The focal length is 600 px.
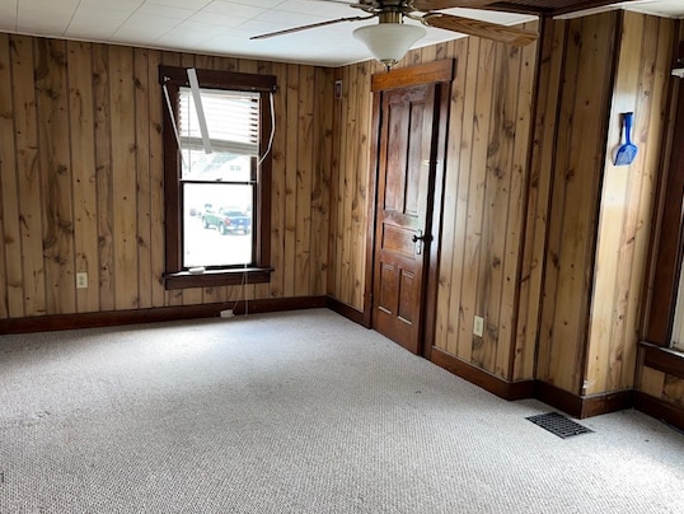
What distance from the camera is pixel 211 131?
4.94m

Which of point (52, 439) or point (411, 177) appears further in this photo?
point (411, 177)

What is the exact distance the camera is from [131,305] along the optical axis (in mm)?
4851

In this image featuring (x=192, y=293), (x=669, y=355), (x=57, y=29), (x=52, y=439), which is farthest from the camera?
(x=192, y=293)

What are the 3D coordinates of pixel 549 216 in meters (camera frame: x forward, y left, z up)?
(3.52, -1.20, 0.23)

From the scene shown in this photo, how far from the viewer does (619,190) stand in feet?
10.9

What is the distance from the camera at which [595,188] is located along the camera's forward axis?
3.28 meters

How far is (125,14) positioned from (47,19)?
609 millimetres

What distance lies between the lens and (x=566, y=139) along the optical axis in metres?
3.40

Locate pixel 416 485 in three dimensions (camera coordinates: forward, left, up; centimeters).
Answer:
(263, -32, -100)

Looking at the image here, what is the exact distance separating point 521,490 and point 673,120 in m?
2.14

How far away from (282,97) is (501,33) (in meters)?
3.01

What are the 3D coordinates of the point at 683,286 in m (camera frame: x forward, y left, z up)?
(3.37, -1.88, -0.16)

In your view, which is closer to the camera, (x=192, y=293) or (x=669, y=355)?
(x=669, y=355)

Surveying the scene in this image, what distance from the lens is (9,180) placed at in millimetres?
4301

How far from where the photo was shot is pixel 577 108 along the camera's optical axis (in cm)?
333

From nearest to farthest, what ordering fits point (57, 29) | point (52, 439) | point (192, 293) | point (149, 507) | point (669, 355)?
point (149, 507) → point (52, 439) → point (669, 355) → point (57, 29) → point (192, 293)

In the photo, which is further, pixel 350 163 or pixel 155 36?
pixel 350 163

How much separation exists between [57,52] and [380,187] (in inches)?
102

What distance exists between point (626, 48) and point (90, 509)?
3310mm

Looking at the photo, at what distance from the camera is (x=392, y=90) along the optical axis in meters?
4.54

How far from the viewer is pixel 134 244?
479 centimetres

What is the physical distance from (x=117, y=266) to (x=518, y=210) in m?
3.08
